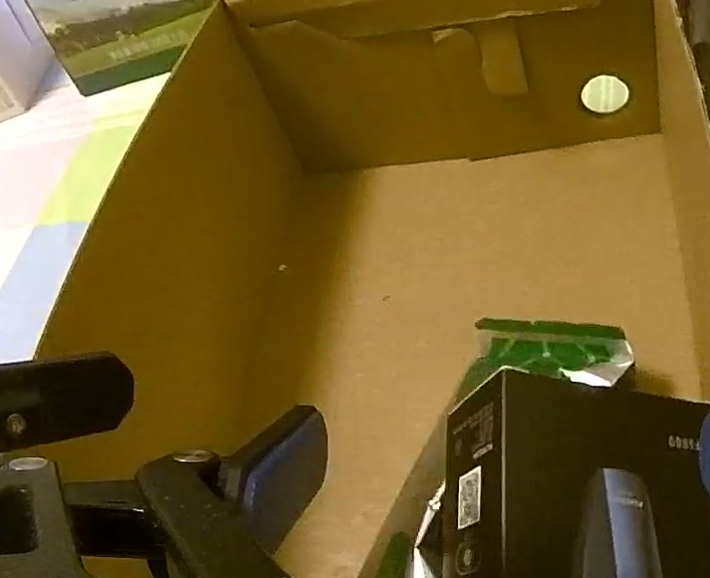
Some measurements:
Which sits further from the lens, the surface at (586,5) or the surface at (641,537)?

surface at (586,5)

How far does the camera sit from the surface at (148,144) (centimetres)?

30

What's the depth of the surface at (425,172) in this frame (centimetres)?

41

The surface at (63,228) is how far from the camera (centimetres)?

50

